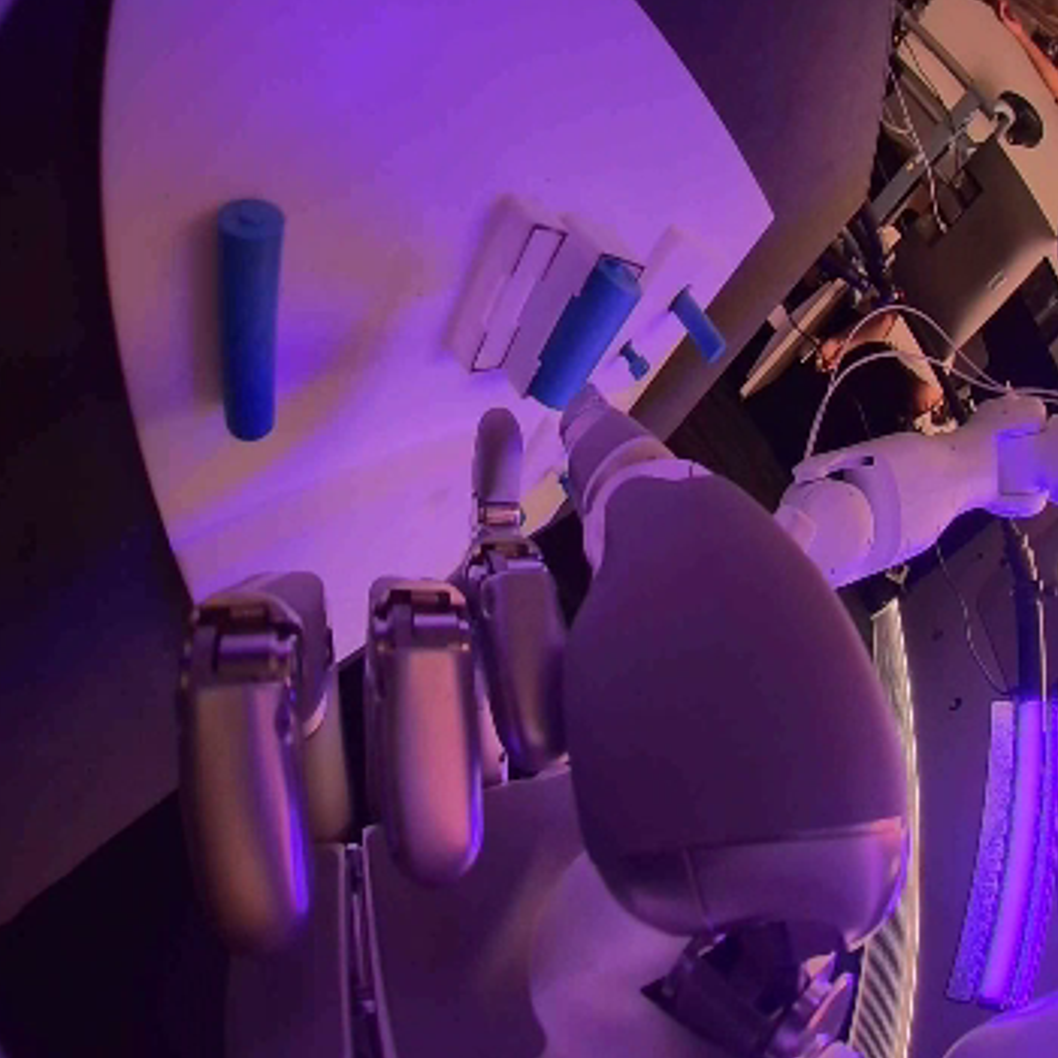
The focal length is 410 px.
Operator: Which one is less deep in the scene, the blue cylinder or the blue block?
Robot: Pretty sure it's the blue cylinder.
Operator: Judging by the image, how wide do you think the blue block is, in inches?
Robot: That'd be about 0.9 inches.
